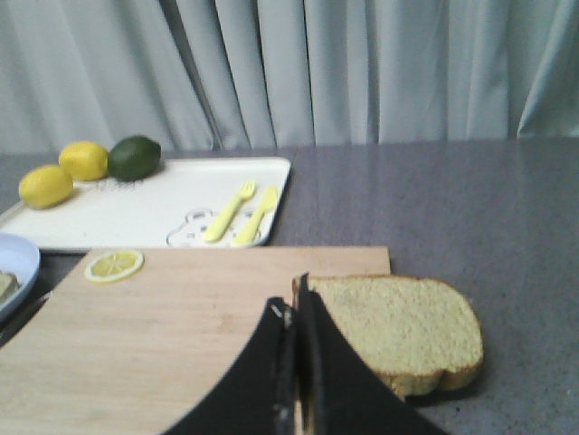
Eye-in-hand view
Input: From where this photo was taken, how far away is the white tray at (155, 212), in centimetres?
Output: roughly 60.4 centimetres
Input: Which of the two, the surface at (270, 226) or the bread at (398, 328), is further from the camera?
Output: the surface at (270, 226)
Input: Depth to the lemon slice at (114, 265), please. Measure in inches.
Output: roughly 18.6 inches
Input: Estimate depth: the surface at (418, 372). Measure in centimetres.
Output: roughly 30.3 centimetres
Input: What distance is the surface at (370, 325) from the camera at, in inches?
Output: roughly 13.6 inches
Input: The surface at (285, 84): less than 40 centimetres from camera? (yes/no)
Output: no
